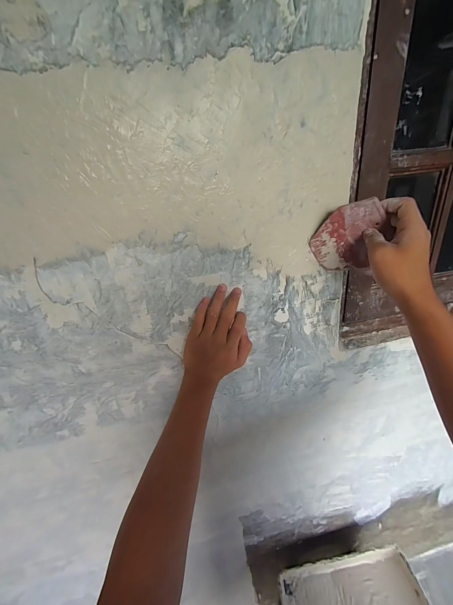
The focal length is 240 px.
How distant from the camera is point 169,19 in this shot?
0.788 ft

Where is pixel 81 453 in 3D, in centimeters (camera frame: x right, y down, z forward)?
(-26.1, 27.1, 44.4)

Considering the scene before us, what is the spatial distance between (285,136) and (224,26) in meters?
0.121

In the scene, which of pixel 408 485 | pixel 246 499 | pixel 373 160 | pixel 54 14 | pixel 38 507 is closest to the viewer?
pixel 54 14

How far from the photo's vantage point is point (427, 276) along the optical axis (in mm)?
278

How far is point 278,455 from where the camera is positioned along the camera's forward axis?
1.820 feet

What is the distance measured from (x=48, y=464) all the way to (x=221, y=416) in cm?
31.9

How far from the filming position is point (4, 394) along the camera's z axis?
37.0cm

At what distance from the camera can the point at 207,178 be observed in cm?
30.5

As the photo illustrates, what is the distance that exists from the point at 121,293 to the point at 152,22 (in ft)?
0.962

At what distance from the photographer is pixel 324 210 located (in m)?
0.350

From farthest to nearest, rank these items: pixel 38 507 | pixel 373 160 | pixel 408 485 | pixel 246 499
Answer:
pixel 408 485 → pixel 246 499 → pixel 38 507 → pixel 373 160

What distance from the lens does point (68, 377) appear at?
0.379 metres

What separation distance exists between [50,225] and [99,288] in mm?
91

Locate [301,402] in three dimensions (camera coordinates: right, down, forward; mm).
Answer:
(153, 204, 497)

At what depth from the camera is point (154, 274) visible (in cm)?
34.1

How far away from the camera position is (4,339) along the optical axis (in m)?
0.336

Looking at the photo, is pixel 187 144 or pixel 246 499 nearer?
pixel 187 144

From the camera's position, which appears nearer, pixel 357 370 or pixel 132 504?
pixel 132 504

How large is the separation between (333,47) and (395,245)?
238mm

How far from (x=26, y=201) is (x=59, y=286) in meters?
0.103

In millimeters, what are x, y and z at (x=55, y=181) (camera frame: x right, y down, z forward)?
(-193, -137, 276)

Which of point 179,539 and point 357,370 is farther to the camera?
point 357,370
